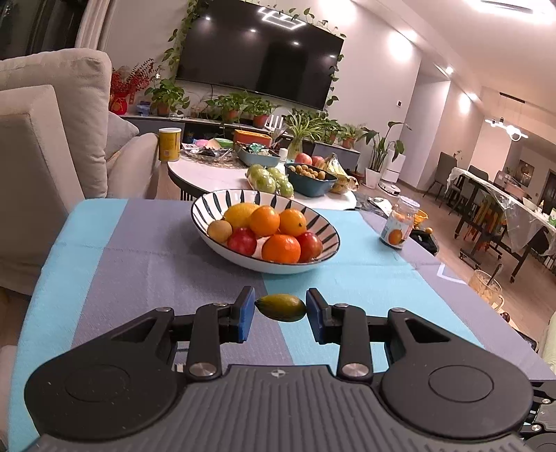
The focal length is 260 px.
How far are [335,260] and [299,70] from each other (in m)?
2.643

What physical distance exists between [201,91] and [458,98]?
447.5 centimetres

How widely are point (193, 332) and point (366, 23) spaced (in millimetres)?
3580

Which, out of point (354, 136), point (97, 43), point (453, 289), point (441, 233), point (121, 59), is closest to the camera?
point (453, 289)

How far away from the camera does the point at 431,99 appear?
3439 mm

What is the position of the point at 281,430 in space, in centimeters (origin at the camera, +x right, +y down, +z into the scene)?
(0.1, 3.9, 4.1)

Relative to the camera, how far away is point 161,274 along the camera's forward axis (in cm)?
22.5

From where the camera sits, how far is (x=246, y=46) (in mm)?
1999

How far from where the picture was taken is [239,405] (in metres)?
0.047

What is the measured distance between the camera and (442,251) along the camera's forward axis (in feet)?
6.798

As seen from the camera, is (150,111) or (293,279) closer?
(293,279)

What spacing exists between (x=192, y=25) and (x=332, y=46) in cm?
151.3

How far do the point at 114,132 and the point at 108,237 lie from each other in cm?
47.2

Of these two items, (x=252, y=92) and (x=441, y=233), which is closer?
(x=252, y=92)

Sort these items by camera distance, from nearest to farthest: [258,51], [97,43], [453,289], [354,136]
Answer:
1. [453,289]
2. [97,43]
3. [258,51]
4. [354,136]

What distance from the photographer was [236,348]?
0.589 ft

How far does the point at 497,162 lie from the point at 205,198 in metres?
5.449

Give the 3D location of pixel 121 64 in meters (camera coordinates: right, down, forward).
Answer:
(-1.362, -1.467, 1.615)

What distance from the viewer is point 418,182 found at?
394.6 cm

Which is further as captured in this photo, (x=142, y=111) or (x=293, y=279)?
(x=142, y=111)

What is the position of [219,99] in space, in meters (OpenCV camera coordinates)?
(-0.540, -1.228, 2.142)

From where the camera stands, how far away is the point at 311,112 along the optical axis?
2657 mm

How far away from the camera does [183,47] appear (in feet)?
5.851
